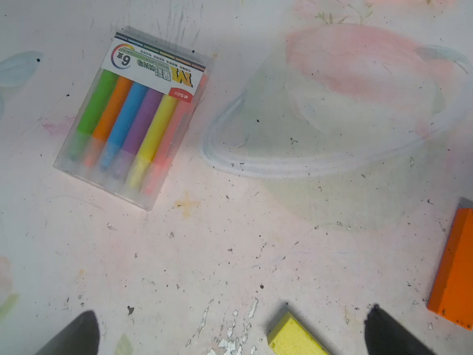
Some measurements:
wrist-cam TCP alignment to the yellow block seen at 297,347 ... Right: 2.1 inches and down: 5.6 inches
the orange block seen at 464,268 left-right offset from the jaws ... Right: 7.6 inches
